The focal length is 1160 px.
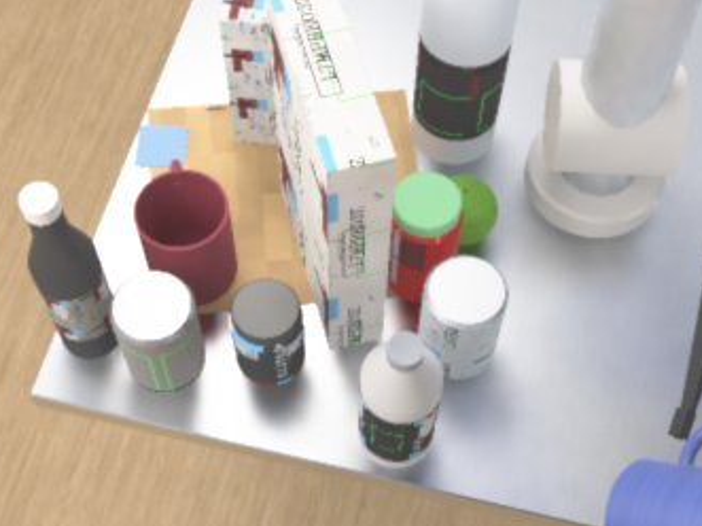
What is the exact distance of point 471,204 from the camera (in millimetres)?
1116

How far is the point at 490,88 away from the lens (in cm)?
112.1

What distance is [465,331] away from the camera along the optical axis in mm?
1005

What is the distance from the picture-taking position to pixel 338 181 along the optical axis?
86.3 cm

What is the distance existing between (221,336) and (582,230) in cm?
37.2

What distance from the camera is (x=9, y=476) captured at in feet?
6.31

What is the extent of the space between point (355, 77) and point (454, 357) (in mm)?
290

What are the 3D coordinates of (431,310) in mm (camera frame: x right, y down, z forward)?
(70, 42, 1010)

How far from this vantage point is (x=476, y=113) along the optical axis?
1146mm

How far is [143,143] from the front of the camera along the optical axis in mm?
1223

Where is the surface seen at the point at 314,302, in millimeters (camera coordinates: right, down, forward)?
(-35, 38, 1128)

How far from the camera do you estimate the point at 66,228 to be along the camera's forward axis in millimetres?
949

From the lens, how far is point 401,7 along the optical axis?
1327 mm

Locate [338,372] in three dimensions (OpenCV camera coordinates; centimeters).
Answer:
(-1.2, 10.3, 109.6)
